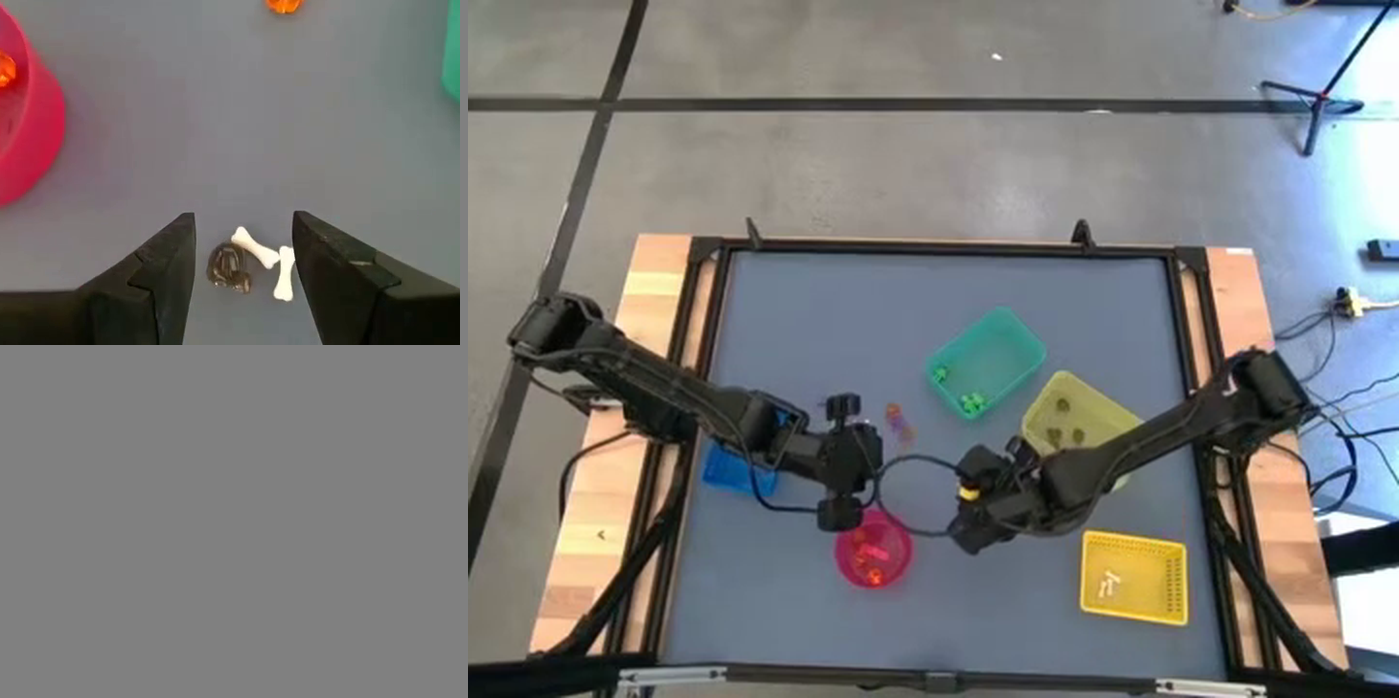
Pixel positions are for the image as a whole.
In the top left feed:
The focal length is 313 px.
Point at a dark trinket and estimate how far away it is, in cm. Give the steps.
Location: (229, 267)
Opposite edges: (226, 286), (236, 245)
Size in pixels = √((236 - 226)² + (286 - 245)²) = 42 px
Actual size ≈ 1.9 cm
Distance = focal length · actual size / size in pixels = 313 · 1.9 / 42 = 14.2 cm
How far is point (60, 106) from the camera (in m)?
0.180
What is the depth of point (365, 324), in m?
0.064
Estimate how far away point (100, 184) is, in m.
0.176
